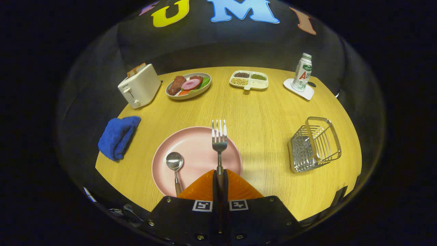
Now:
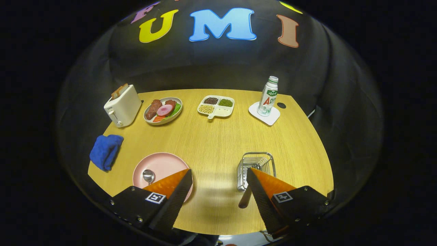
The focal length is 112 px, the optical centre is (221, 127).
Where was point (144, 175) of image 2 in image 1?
[168, 160]
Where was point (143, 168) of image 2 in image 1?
[167, 150]
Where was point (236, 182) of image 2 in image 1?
[291, 160]
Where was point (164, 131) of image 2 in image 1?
[192, 105]
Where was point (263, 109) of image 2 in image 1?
[299, 83]
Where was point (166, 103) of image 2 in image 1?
[191, 78]
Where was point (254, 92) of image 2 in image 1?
[282, 70]
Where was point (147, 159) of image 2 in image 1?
[172, 139]
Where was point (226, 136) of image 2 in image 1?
[268, 108]
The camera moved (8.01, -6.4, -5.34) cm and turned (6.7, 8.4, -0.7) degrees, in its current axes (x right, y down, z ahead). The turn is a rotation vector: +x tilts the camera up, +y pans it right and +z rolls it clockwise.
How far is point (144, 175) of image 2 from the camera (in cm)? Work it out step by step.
Same point in image 1: (168, 160)
Lens distortion: too large to triangulate
Depth ≈ 25.3 cm
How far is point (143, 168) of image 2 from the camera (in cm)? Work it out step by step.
Same point in image 1: (167, 150)
Lens distortion: too large to triangulate
Depth ≈ 27.2 cm
